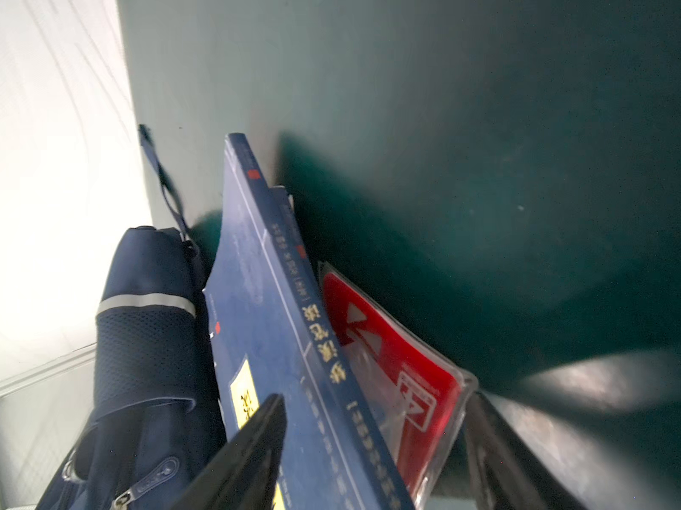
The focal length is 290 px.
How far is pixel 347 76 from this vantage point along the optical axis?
111 millimetres

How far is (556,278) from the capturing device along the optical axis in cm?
7.2

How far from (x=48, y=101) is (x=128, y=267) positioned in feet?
0.83

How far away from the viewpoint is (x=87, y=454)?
0.25 m

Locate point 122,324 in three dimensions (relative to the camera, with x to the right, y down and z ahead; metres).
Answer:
(-0.186, 0.056, 0.270)

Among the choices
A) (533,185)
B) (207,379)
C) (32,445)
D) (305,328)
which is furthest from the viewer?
(32,445)

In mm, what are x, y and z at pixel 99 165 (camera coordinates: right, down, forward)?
(-367, -131, 480)

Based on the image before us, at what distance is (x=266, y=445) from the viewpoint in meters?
0.09

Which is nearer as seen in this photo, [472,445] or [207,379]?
[472,445]

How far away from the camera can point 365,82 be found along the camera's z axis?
0.347ft

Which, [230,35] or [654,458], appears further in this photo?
[230,35]

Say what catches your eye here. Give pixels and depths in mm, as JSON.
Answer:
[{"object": "red sleeve", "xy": [393, 353], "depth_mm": 120}]

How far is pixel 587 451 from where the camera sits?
0.08 metres

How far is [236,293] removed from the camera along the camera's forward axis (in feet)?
0.55

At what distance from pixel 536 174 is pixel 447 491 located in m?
0.14

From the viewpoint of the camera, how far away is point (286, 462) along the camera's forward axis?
0.417 feet

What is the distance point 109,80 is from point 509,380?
529mm

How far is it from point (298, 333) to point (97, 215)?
23.86 inches
